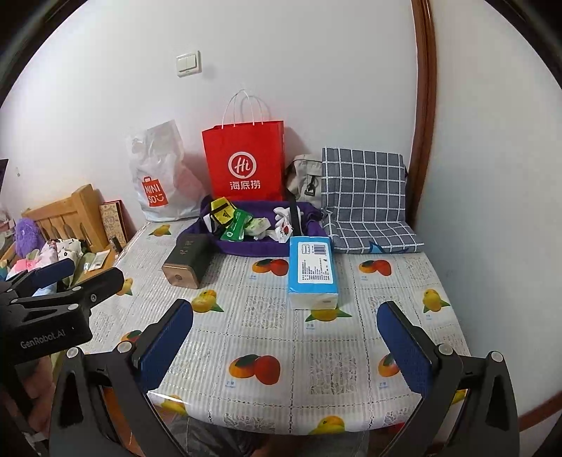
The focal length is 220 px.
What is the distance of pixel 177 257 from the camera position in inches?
16.91

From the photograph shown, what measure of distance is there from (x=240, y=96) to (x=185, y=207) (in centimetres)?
40.6

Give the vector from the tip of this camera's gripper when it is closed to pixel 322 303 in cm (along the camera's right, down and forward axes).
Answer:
(6.7, 8.2, 25.5)

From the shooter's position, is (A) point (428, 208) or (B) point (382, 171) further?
(A) point (428, 208)

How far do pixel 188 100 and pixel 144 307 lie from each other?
65.4cm

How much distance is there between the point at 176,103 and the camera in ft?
1.893

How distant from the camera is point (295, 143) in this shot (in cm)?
68.0

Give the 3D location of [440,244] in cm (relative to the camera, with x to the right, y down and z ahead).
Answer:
(51.4, 1.8, 59.0)

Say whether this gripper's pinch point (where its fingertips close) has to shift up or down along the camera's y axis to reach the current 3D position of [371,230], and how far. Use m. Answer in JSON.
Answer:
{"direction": "up", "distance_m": 0.062}

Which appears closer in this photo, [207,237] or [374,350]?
[374,350]

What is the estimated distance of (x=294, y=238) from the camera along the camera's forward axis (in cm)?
47.7

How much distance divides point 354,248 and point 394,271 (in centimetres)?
11.5

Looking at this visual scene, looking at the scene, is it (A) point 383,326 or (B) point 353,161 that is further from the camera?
(B) point 353,161

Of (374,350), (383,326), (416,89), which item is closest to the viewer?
(383,326)

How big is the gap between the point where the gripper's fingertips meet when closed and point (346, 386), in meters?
0.258

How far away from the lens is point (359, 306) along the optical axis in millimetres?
398

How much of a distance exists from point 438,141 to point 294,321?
27.79 inches

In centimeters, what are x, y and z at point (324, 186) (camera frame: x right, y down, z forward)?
(10.4, -14.4, 56.9)

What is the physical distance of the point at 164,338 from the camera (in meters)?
0.077

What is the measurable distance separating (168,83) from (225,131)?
34.1cm

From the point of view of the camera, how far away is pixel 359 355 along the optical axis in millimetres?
313

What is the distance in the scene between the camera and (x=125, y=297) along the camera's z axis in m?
0.405

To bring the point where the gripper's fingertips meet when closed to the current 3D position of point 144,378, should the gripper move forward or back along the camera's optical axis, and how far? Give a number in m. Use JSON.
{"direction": "back", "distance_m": 0.074}

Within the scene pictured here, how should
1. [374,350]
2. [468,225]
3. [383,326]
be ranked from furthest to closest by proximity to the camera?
[468,225], [374,350], [383,326]

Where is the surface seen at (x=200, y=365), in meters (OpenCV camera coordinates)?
(-0.146, 0.214, 0.303)

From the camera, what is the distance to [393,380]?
26.8cm

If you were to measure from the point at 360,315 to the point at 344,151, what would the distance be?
16.77 inches
